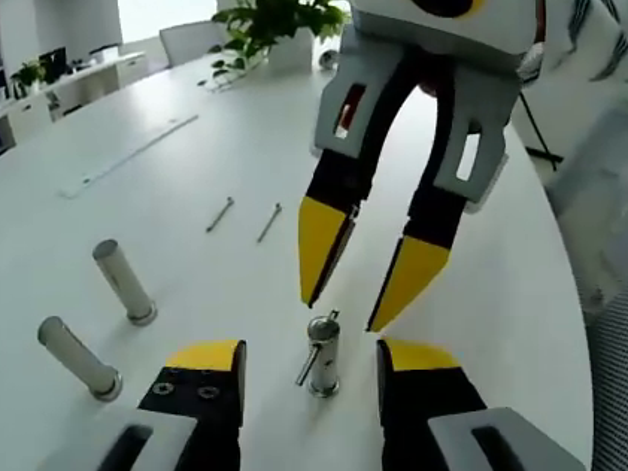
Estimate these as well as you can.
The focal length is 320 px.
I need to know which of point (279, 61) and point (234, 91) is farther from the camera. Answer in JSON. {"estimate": "point (279, 61)"}
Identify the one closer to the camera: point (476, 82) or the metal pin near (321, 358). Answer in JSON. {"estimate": "point (476, 82)"}
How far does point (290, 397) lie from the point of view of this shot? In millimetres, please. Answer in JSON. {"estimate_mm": 164}
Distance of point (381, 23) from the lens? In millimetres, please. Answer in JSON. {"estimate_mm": 103}
